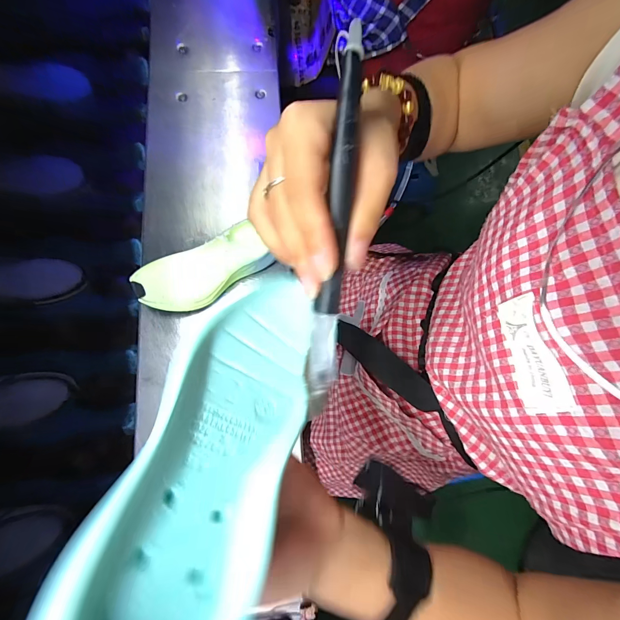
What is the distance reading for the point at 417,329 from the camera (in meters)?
0.352

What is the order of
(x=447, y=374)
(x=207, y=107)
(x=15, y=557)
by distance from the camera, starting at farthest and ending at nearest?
(x=207, y=107) > (x=15, y=557) > (x=447, y=374)

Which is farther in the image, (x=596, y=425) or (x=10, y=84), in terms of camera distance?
(x=10, y=84)

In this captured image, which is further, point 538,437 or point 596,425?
point 538,437

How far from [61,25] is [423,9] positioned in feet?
2.503

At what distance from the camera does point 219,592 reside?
0.135 meters

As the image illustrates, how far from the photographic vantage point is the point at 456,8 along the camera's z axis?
1.754 feet

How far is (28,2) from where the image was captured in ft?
2.136

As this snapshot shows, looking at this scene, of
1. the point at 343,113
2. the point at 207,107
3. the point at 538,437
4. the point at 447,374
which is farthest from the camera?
the point at 207,107

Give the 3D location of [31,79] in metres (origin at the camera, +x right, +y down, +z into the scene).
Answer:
(-0.530, -0.439, 0.596)

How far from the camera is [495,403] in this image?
8.01 inches

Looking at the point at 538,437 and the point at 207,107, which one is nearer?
the point at 538,437

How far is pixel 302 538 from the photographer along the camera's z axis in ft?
0.646

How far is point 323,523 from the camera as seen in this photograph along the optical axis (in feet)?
0.695

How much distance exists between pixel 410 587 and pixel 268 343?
0.635ft

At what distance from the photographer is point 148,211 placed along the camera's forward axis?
526mm

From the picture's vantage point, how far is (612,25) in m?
0.159

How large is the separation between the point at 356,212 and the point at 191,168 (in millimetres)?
482

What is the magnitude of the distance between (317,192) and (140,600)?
0.595ft

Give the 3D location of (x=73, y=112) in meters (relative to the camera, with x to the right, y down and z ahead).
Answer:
(-0.467, -0.392, 0.620)

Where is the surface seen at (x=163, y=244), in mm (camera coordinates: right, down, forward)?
(-238, -107, 511)

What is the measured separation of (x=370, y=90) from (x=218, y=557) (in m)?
0.282

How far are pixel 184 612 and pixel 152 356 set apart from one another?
393mm
